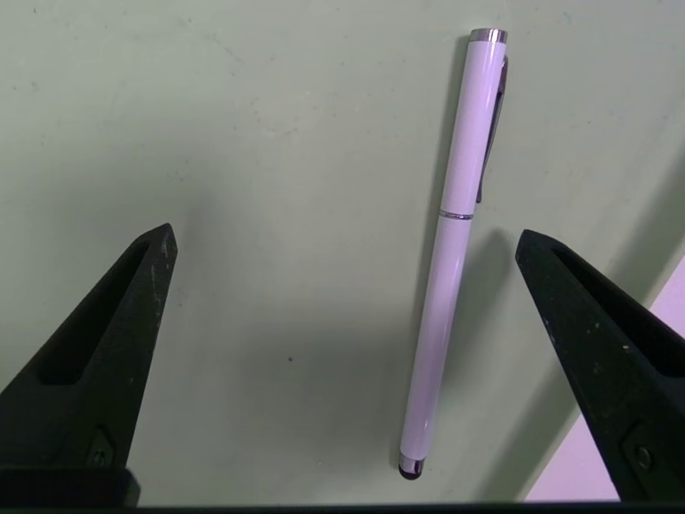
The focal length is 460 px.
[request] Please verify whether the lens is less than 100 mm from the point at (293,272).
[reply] No
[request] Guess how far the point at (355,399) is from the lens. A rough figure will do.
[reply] 153 mm
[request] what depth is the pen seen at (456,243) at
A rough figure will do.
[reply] 129 mm
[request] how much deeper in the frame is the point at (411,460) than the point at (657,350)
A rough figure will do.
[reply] 67 mm
